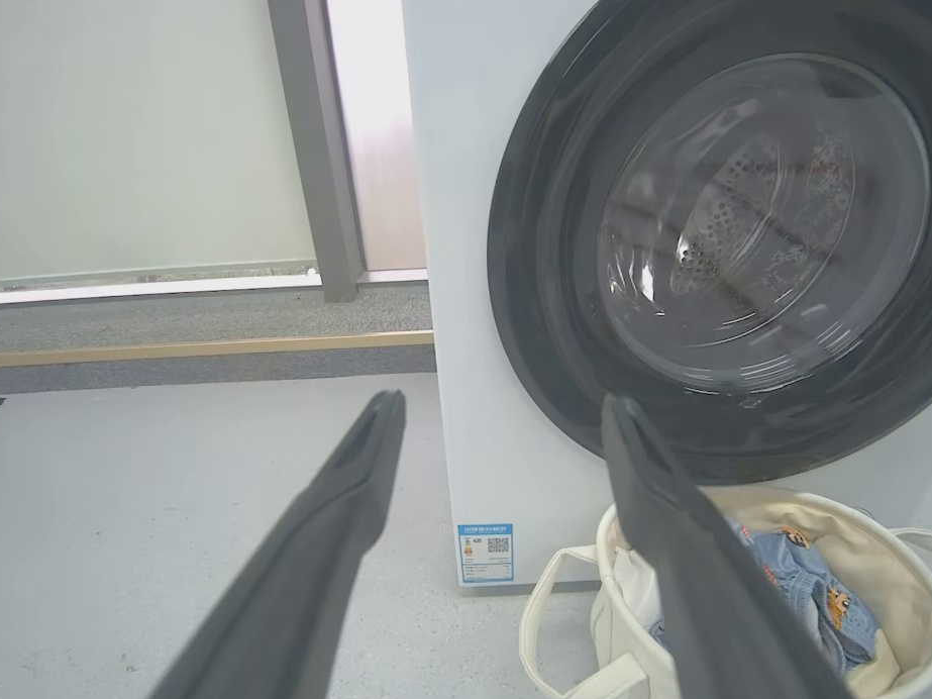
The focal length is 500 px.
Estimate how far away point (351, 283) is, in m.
1.36
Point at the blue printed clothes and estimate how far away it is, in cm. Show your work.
Pixel: (806, 590)
Edge pixels: (772, 532), (869, 661)
Span in the image = √((869 - 772)² + (661 - 532)²) = 161 px
Actual span ≈ 14.4 cm
Depth = focal length × actual span / span in the image = 500 × 14.4 / 161 = 44.7 cm
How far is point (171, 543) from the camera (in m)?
0.80
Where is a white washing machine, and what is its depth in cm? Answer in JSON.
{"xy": [479, 304], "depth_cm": 48.3}
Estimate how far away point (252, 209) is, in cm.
135.6
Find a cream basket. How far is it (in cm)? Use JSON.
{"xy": [913, 606], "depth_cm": 45.7}
